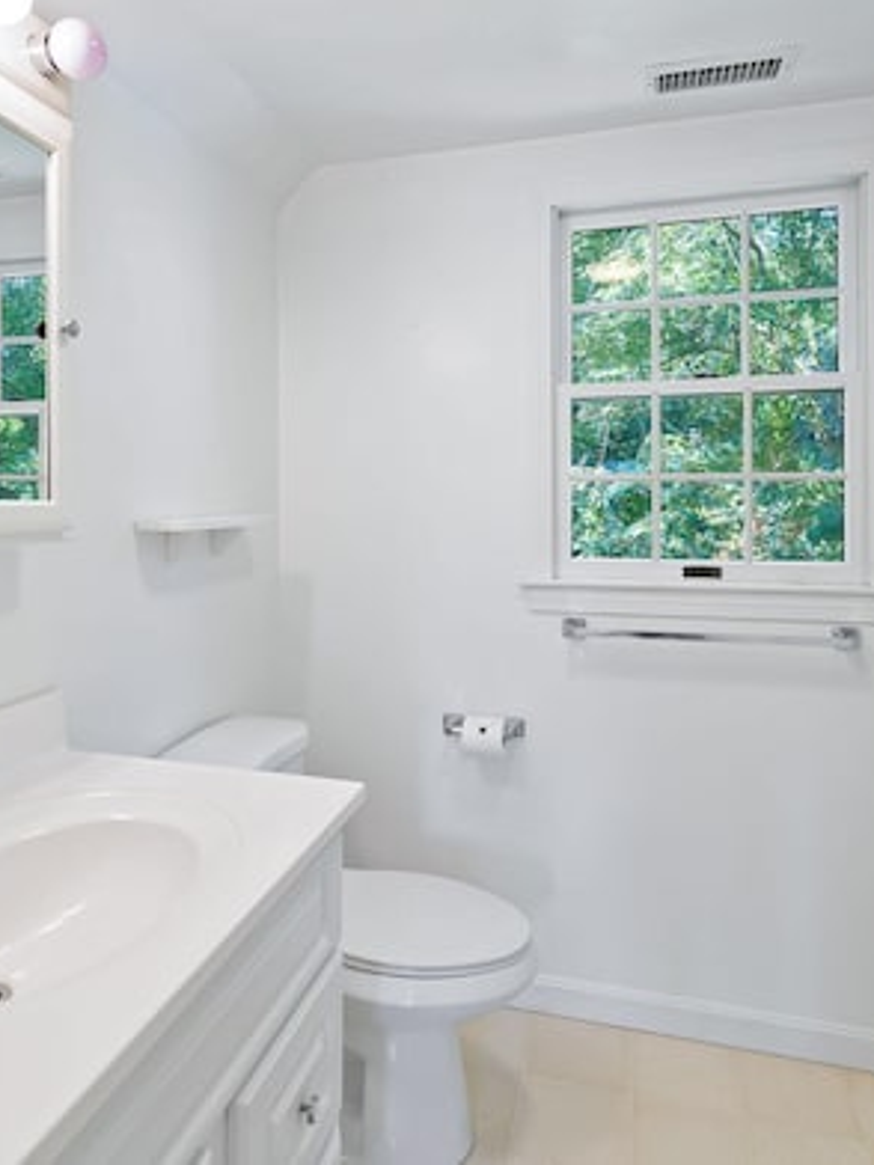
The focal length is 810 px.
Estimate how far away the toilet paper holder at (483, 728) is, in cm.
215.2
